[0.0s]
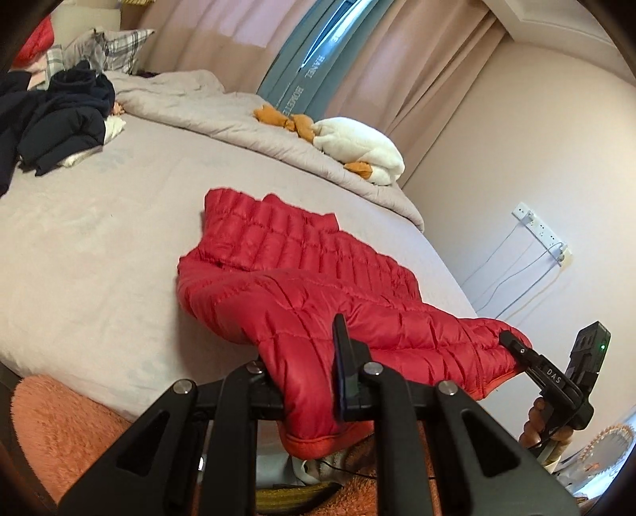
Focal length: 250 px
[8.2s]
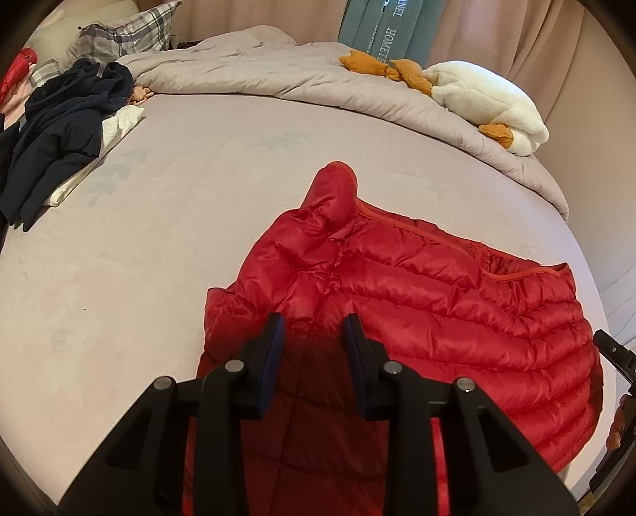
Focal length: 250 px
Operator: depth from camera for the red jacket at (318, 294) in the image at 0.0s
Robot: The camera is 123 mm from the red jacket at (318, 294) in the image at 0.0s.
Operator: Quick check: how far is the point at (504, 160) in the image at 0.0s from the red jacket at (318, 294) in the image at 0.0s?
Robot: Approximately 1502 mm.
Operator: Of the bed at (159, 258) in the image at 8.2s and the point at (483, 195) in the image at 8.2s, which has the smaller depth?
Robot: The bed at (159, 258) in the image at 8.2s is the nearer one.
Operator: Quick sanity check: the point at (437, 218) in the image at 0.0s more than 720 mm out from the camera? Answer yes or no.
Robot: yes
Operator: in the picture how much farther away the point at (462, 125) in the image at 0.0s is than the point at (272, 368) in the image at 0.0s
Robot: Looks like 1248 mm.
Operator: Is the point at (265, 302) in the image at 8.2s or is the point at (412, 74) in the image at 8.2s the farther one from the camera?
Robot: It's the point at (412, 74) in the image at 8.2s.
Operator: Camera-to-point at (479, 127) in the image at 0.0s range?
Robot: Its depth is about 1194 mm.
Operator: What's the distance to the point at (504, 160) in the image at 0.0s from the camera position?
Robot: Roughly 1006 mm from the viewpoint.
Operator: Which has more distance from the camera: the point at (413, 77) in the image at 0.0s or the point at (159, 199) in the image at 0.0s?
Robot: It would be the point at (413, 77) in the image at 0.0s.
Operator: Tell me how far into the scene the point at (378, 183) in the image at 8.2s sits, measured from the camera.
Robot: The point at (378, 183) in the image at 8.2s sits about 332 mm away.
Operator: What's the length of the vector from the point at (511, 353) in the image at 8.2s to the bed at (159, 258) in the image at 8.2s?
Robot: I'd say 299 mm.
